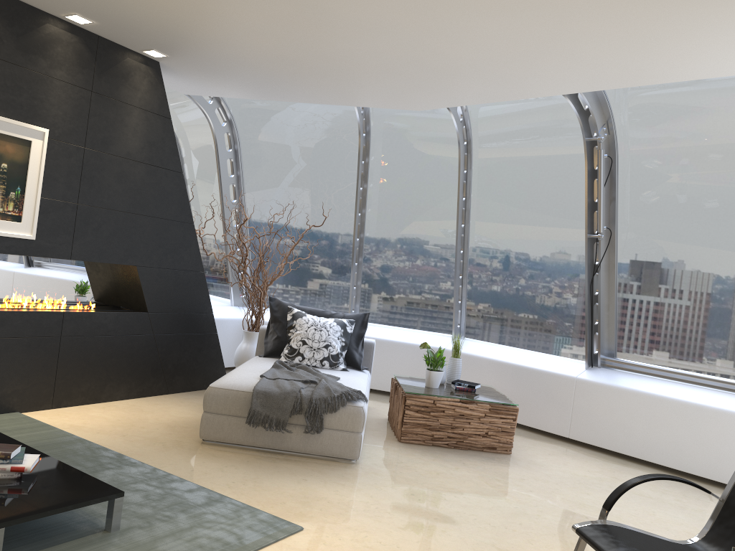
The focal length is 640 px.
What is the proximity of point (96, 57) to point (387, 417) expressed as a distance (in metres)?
3.98

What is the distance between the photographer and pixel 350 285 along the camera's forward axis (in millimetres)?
7372

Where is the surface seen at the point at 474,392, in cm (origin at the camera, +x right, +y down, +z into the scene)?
(95, 103, 563)

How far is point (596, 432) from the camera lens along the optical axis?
228 inches

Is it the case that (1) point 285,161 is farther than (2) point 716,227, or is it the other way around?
(1) point 285,161

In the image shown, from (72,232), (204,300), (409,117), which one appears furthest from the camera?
(409,117)

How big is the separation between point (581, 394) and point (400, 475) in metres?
2.36

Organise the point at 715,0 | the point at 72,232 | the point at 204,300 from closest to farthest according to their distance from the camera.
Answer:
the point at 715,0 → the point at 72,232 → the point at 204,300

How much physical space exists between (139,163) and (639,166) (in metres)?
4.36

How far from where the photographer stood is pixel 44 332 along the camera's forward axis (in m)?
4.78

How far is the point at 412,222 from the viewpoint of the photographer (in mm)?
7296

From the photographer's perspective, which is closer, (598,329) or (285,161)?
(598,329)

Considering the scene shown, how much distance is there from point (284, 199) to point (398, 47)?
3515mm

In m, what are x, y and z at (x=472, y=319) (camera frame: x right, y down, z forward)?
(1.22, 0.51, 7.36)

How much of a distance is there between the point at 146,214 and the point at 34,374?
1560 mm

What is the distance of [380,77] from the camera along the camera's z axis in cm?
503

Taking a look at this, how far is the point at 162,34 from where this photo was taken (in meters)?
4.68

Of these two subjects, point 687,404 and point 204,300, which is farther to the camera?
point 204,300

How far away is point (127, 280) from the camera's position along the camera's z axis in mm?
5566

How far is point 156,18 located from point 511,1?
2433mm

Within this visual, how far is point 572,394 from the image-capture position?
19.6ft

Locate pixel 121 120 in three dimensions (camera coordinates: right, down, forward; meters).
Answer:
(-1.99, -1.26, 5.14)

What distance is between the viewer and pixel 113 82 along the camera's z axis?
503 centimetres
